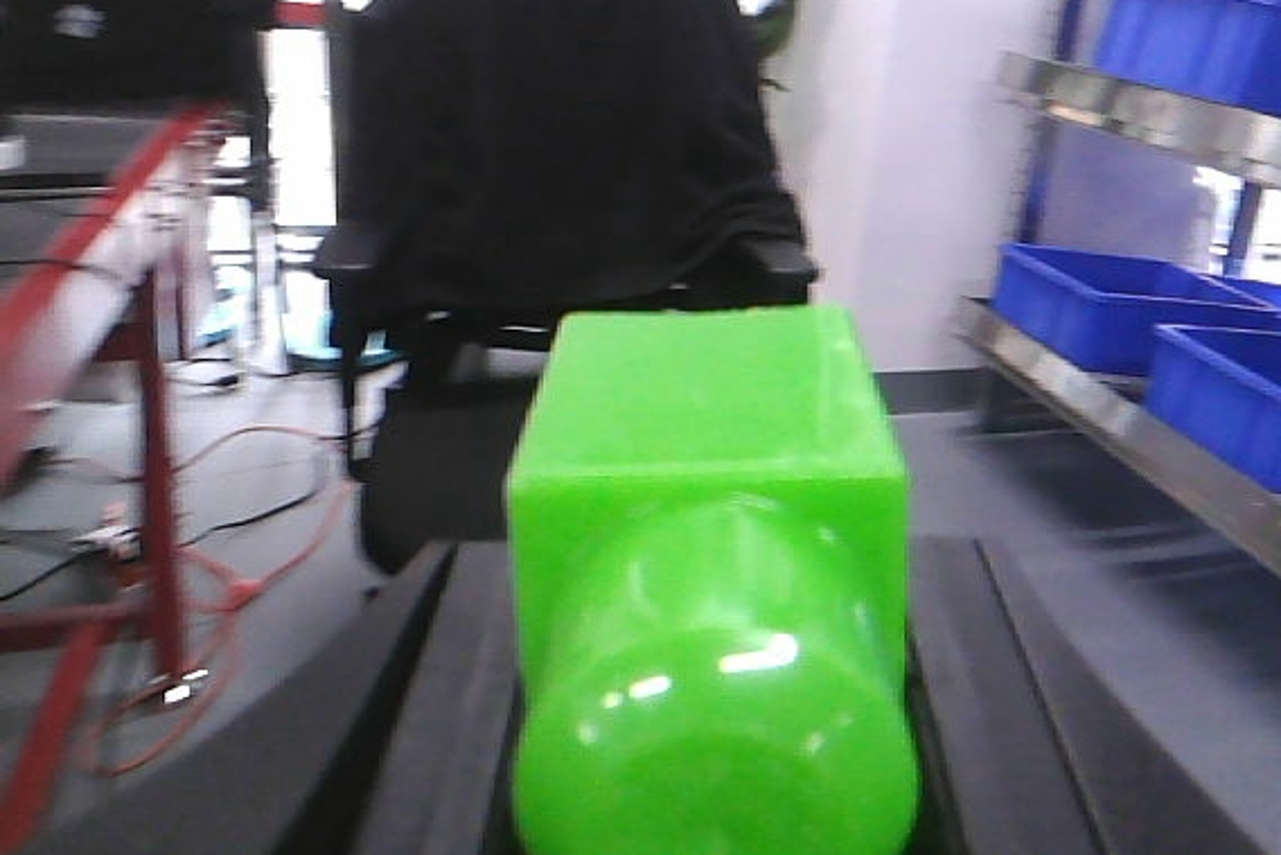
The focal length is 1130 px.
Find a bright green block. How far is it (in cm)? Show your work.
Location: (711, 551)
Edge pixels: (517, 602), (907, 594)
Apparent size = sqrt((907 - 517)^2 + (602 - 594)^2) = 390 px
Actual size ≈ 3.0 cm
Distance from the camera = focal length * actual size / apparent size = 1130 * 3.0 / 390 = 8.7 cm
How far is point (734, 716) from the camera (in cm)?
7.4
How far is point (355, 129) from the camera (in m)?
1.44
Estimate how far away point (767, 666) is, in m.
0.07
